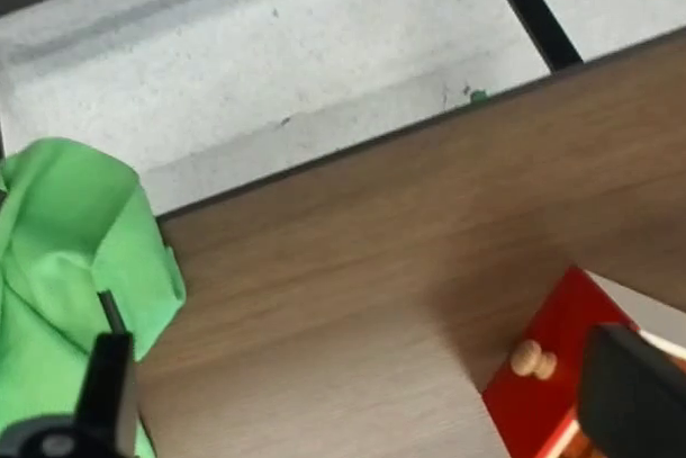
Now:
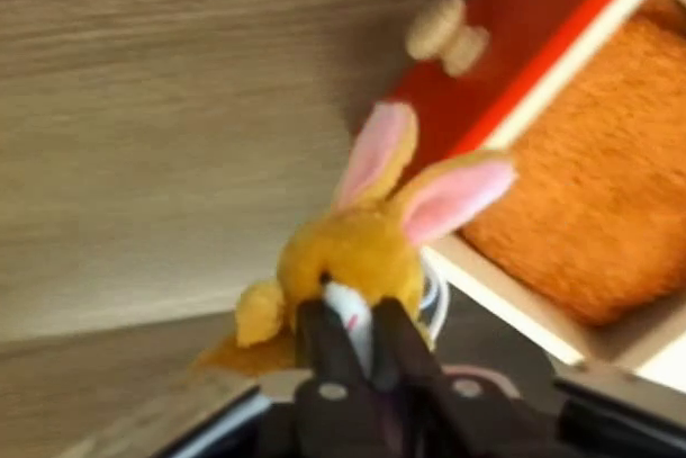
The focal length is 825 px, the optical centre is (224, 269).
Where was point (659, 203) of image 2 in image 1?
hidden
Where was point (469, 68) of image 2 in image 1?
[550, 375]
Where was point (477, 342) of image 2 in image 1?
out of view
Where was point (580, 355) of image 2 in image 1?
out of view
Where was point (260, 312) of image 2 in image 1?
out of view
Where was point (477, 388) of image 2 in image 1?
on the gripper
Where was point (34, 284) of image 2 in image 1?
out of view
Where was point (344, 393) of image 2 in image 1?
on the gripper
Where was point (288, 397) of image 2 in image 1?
on the gripper
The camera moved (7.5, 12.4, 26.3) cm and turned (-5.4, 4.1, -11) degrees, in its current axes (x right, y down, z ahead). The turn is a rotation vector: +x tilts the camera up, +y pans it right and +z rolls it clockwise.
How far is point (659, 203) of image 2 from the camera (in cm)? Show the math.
Same point in image 1: hidden, so can't triangulate
Depth by eye ≈ 28.6 cm
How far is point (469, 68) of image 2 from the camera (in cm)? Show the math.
Same point in image 1: (550, 375)
Lens distortion: small
Corrected for the turn = (550, 375) rotated by (5.4, -4.1, 11) degrees = (463, 348)
Shift in y = 348 - 68 = 280 px
Pixels from centre = 348 - 269 = 79 px
Depth = (focal length × move down - pixels from centre × move ahead) / shift = (825 × 12.4 - 79 × 26.3) / 280 = (10230 - 2077.7) / 280 = 8152.3 / 280 = 29.1 cm
